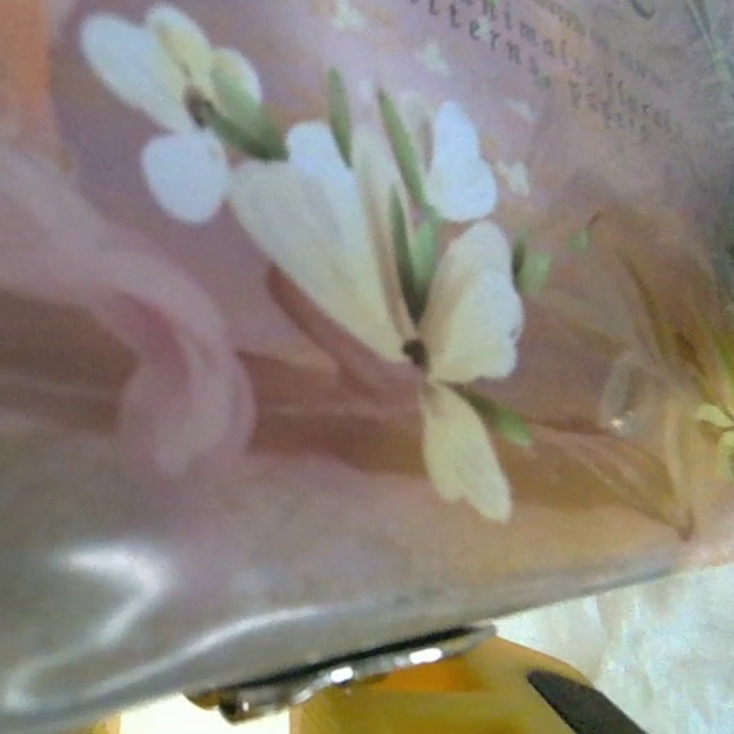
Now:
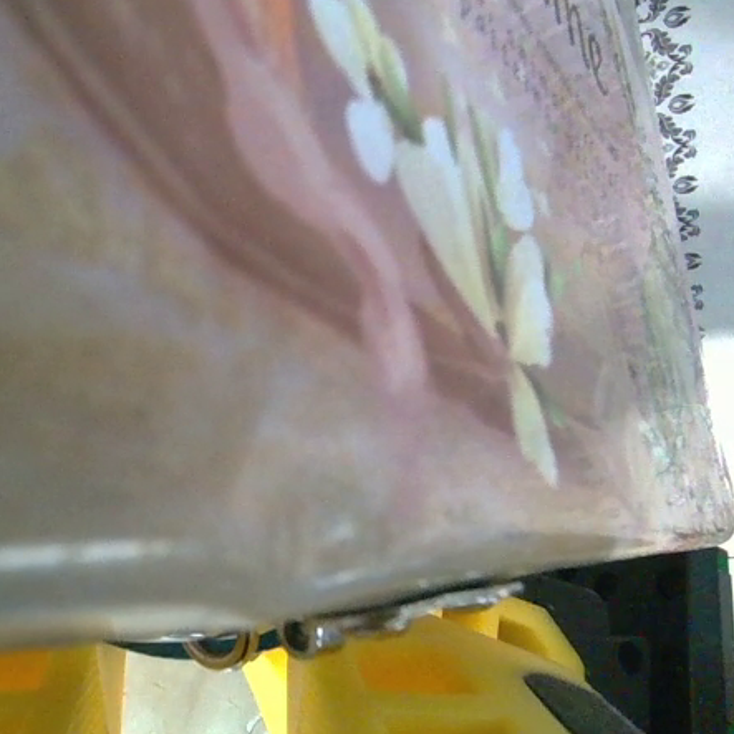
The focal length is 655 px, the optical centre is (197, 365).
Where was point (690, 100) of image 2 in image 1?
out of view
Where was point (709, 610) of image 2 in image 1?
out of view
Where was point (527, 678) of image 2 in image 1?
on the gripper
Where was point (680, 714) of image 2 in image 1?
out of view
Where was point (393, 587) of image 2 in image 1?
moved
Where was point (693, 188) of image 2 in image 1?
out of view
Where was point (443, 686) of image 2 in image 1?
on the gripper
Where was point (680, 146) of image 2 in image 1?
out of view
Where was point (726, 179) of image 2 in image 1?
out of view
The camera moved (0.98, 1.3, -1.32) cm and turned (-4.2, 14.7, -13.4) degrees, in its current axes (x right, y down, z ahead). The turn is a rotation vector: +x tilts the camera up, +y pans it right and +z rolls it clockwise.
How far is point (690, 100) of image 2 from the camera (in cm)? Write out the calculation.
Same point in image 1: out of view, so can't triangulate
Depth ≈ 47.3 cm
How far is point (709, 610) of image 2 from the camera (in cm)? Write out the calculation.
Same point in image 1: out of view, so can't triangulate
Depth ≈ 13.1 cm
